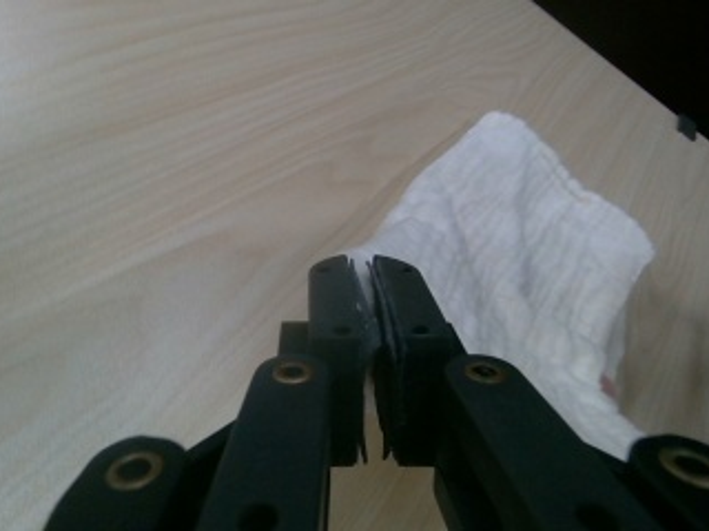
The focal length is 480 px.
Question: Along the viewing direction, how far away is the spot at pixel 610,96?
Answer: 47.6 cm

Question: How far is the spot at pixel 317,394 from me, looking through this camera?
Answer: 6.5 cm

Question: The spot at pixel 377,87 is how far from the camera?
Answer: 30.7 cm

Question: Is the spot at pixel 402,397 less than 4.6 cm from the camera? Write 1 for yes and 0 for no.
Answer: 0

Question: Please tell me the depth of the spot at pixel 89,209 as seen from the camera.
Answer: 17.2 cm

